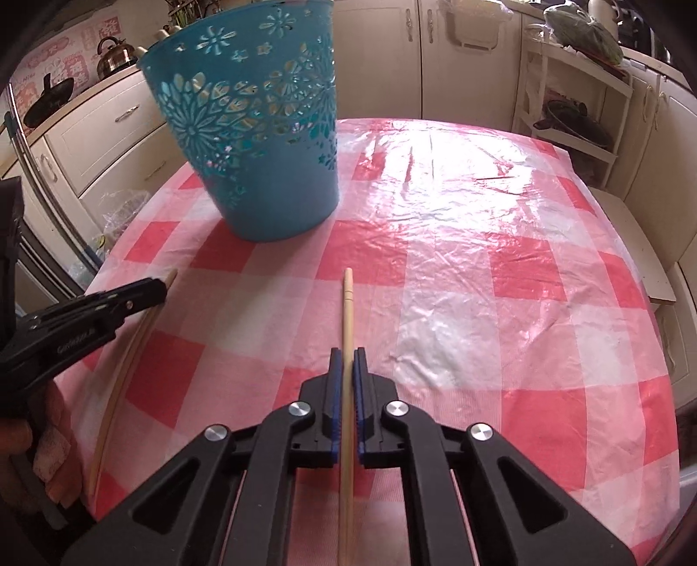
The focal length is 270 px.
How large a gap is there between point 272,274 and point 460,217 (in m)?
0.142

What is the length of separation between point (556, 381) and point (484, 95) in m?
1.063

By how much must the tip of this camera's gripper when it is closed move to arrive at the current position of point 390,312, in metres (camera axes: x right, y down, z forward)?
(0.022, -0.025, 0.016)

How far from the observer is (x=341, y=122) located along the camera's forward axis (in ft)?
1.038

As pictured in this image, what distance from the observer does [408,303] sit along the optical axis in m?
0.148

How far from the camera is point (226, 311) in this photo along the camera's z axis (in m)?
0.158

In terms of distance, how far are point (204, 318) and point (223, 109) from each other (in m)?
0.126

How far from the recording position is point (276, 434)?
0.214ft

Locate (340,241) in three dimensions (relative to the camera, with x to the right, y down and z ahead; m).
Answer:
(-0.005, -0.035, 0.182)

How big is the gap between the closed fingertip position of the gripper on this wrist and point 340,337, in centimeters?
1.7

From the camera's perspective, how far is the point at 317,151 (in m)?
0.151

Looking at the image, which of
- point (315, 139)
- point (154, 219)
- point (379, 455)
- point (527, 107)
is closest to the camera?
point (379, 455)

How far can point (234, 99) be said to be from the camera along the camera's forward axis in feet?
0.321

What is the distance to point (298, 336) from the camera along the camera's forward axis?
0.469 feet

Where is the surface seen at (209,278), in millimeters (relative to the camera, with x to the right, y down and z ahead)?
(-101, -10, 176)

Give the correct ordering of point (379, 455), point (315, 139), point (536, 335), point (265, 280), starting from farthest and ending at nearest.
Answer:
point (265, 280), point (315, 139), point (536, 335), point (379, 455)

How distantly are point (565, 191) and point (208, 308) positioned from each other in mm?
341

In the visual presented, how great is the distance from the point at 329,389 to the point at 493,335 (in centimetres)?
9.4

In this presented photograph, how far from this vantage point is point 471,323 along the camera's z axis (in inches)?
5.29

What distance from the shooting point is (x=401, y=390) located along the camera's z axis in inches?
4.69

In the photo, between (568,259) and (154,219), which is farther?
(154,219)

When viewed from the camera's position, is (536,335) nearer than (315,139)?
Yes

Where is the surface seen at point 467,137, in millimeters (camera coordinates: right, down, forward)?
(145, -187, 263)

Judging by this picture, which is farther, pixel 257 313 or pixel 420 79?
pixel 420 79

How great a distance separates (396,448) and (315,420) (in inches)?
1.04

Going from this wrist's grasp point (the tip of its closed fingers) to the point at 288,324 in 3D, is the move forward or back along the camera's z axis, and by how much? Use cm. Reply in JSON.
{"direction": "forward", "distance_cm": 1.9}

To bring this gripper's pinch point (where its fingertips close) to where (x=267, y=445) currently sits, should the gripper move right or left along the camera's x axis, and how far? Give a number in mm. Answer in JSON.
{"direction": "left", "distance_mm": 23}
